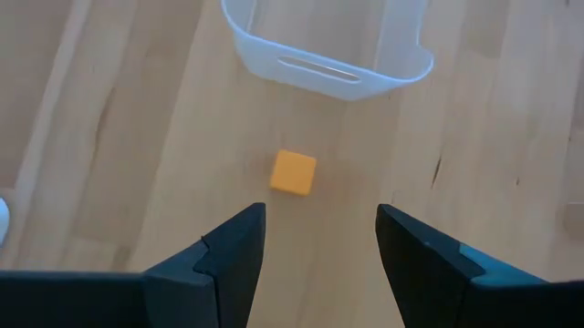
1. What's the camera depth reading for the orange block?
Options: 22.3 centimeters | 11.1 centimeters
22.3 centimeters
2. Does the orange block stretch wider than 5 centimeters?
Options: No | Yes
No
